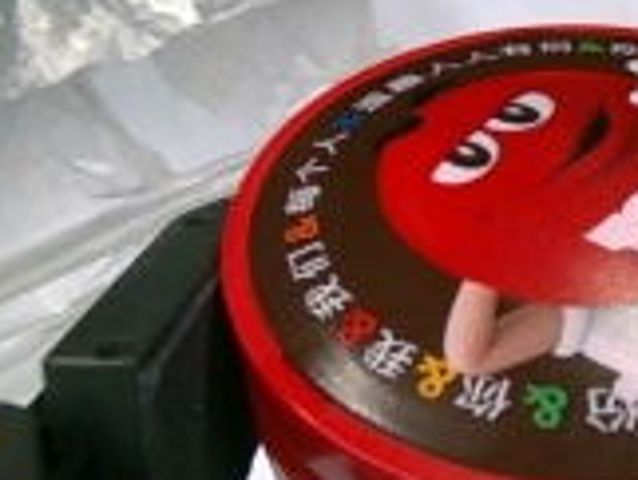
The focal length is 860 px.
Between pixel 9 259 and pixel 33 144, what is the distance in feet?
0.20

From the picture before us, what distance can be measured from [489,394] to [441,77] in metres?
0.04

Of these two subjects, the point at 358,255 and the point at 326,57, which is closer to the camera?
the point at 358,255

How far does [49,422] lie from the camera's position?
0.07m

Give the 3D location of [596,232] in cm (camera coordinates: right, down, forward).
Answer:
(2.1, -0.1, 6.3)

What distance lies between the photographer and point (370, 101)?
82 mm

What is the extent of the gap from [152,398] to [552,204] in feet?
0.11

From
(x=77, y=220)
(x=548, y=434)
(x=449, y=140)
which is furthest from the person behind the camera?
(x=77, y=220)

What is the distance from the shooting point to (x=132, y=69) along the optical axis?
417mm

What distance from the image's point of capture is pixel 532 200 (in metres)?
0.07

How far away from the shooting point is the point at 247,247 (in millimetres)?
73

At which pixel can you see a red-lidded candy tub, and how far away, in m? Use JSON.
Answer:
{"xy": [600, 243], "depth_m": 0.062}

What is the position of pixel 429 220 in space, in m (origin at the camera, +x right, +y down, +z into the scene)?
(0.009, -0.002, 0.068)

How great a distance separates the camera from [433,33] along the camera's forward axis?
1.347ft

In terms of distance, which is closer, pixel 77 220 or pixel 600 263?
pixel 600 263

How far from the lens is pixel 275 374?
6.3 centimetres

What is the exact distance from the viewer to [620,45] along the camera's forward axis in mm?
82

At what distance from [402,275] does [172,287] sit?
0.066ft
